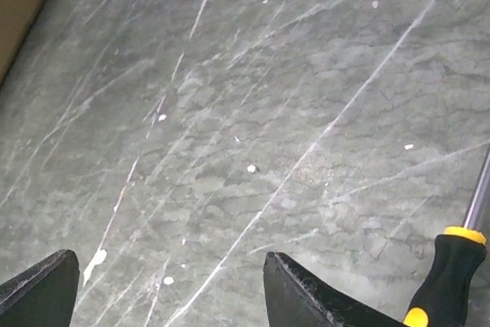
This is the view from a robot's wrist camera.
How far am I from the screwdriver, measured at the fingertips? 4.8in.
